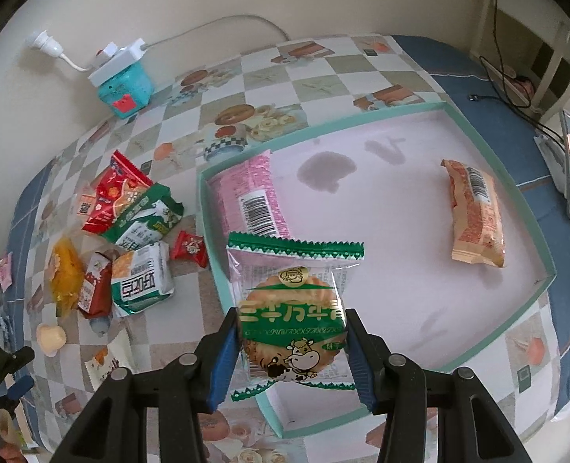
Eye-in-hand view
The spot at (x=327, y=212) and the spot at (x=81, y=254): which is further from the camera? the spot at (x=81, y=254)
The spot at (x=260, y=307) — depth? approximately 3.9 inches
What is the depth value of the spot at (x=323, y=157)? approximately 9.1 inches
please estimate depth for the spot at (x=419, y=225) approximately 7.5 inches
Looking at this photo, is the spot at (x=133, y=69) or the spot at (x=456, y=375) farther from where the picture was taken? the spot at (x=133, y=69)
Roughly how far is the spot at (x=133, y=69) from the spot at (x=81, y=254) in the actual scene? approximately 12.5 inches
